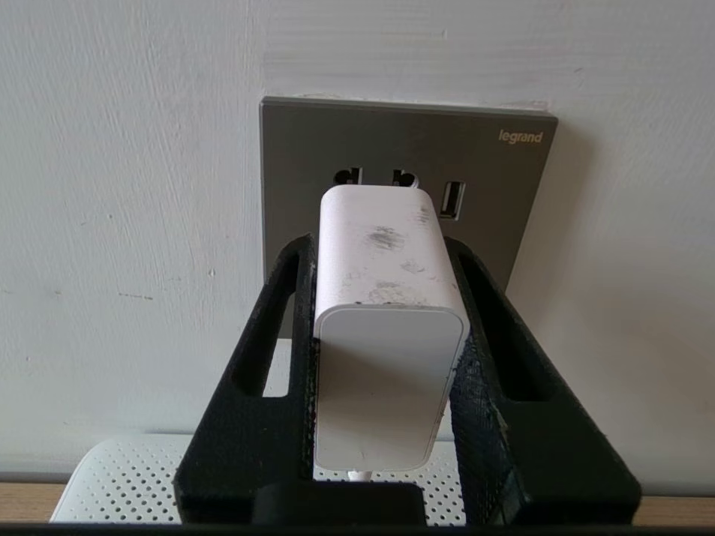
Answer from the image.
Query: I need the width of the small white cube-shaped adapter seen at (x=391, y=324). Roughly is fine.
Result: ~3cm
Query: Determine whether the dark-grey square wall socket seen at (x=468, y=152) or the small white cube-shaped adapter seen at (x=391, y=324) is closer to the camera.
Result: The small white cube-shaped adapter
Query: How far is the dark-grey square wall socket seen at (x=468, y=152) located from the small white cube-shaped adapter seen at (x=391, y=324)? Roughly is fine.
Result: ~8cm
